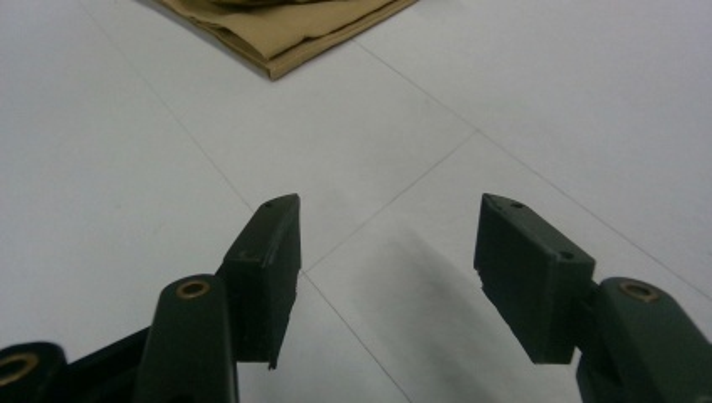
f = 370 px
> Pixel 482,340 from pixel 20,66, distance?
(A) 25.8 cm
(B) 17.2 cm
(A)
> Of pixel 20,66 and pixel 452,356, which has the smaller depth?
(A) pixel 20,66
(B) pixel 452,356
(B)
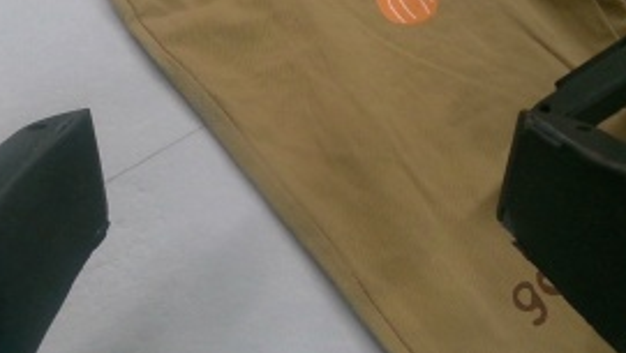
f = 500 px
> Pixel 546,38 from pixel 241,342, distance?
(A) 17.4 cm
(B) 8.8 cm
(A)
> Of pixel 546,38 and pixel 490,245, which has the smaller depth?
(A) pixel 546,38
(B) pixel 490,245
(B)
